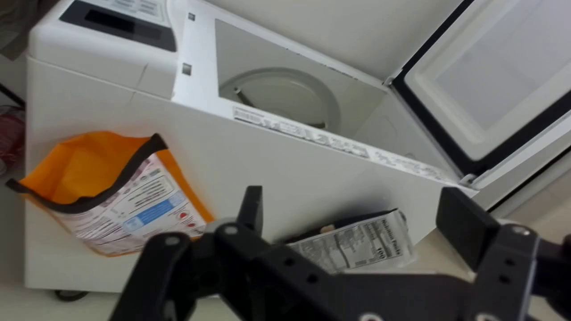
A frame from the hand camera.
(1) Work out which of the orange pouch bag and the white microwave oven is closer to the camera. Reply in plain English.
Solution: The orange pouch bag, by the look of it.
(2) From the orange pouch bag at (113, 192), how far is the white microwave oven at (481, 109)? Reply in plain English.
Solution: approx 495 mm
